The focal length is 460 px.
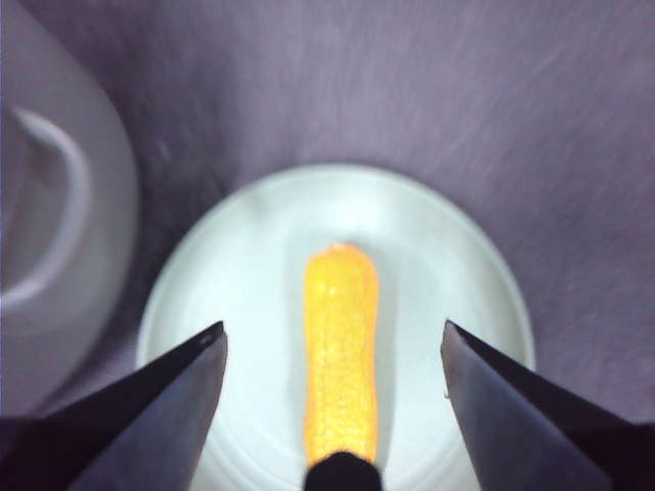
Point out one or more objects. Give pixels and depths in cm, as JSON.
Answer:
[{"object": "corn", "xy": [341, 348], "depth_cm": 22.3}, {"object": "plate", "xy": [462, 256], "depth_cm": 25.4}]

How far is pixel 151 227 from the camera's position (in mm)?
284

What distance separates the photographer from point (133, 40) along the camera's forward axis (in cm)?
31.6

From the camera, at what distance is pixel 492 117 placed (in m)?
0.29

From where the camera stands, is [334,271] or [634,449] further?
[334,271]

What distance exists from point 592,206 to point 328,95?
0.571 feet

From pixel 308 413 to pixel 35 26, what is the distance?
8.47 inches

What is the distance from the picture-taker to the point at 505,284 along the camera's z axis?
0.24 metres

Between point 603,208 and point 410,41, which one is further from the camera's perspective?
point 410,41

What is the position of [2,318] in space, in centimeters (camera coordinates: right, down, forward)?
(-11.5, 2.6, 16.0)

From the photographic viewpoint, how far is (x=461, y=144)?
0.939 ft

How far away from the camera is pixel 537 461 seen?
0.08m

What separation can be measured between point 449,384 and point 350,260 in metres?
0.12

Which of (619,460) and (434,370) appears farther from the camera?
(434,370)

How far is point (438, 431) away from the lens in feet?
0.80

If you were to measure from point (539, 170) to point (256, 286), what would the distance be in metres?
0.18

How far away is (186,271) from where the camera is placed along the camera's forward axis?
0.26m

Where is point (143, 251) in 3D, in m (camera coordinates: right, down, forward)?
(-0.116, 0.004, 0.281)
